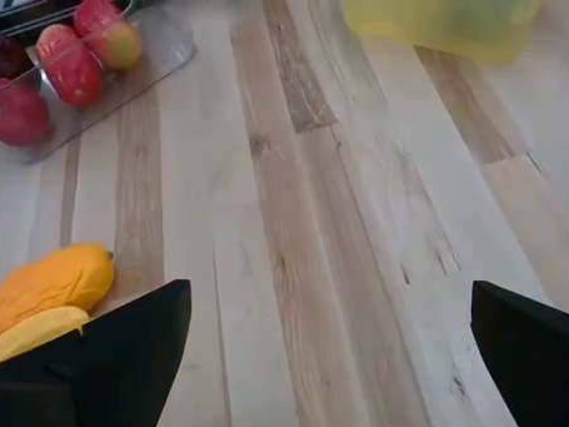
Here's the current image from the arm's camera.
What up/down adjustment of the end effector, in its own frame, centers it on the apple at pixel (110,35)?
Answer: The gripper's vertical error to the apple at pixel (110,35), expressed in its own frame, is 9.6 centimeters up.
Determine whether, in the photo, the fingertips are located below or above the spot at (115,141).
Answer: In the photo, the fingertips are below the spot at (115,141).
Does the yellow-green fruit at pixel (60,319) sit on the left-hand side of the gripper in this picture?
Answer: yes
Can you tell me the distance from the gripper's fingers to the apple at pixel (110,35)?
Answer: Right now, the apple at pixel (110,35) is 43.6 centimeters from the gripper tips.
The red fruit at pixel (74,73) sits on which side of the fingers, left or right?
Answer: With respect to the fingers, the red fruit at pixel (74,73) is located on the left.
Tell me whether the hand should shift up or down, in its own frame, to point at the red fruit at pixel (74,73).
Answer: To aim directly at the red fruit at pixel (74,73), the end effector must shift, in its own frame, up.
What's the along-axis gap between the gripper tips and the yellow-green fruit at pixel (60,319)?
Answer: The yellow-green fruit at pixel (60,319) lies ahead of the gripper tips, along the gripper axis, by 14.2 centimeters.
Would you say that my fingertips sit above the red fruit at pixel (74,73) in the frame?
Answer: No.
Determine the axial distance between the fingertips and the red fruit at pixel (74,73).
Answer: The along-axis distance from the fingertips to the red fruit at pixel (74,73) works out to 34.6 centimeters.
